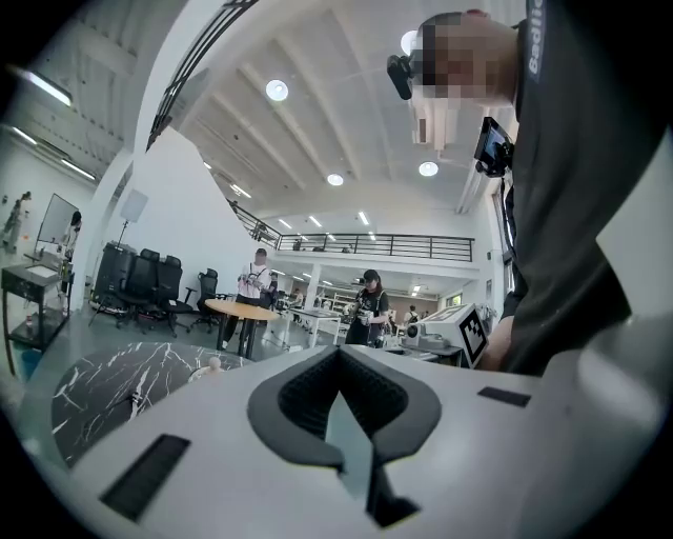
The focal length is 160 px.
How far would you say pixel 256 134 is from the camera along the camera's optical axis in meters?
3.984

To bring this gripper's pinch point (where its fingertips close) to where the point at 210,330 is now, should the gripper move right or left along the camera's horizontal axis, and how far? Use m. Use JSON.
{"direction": "left", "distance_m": 2.368}

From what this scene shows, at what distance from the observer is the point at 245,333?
2103mm

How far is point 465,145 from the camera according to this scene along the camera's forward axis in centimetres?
283.5

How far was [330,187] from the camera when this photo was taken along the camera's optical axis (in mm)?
6307

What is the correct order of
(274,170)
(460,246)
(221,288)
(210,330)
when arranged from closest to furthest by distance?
(210,330) < (221,288) < (460,246) < (274,170)

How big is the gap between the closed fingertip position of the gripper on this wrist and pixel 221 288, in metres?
4.335

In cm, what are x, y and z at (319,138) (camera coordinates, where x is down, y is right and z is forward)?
(-429.8, -58.6, 434.2)

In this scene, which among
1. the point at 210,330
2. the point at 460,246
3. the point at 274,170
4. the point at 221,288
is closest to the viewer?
the point at 210,330

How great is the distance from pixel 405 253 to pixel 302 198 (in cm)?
501.9

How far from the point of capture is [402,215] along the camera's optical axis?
5.502 m

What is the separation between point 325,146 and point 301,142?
0.829 m

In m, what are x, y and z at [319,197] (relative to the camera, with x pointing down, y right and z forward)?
(-3.104, -0.772, 6.503)

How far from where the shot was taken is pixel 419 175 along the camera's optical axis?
4653 mm

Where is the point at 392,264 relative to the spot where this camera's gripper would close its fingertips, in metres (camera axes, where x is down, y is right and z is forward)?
(-0.181, 1.670, 4.514)

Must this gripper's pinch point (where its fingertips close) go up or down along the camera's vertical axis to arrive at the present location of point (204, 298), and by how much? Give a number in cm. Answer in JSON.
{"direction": "down", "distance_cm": 49.7}

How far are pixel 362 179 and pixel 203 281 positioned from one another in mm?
6081

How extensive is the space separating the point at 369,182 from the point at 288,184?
353.5 cm

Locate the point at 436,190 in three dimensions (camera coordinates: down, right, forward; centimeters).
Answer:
(-283.9, 358.5, 480.8)

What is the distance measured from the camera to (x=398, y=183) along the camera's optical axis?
5372 mm

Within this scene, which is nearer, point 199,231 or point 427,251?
point 199,231

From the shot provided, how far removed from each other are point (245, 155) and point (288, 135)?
208.4 cm

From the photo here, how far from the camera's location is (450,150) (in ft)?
10.366

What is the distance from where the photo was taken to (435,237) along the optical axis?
4.572 m

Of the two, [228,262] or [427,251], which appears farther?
[427,251]

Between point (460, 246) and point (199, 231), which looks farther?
point (460, 246)

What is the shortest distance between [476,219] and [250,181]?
903.1cm
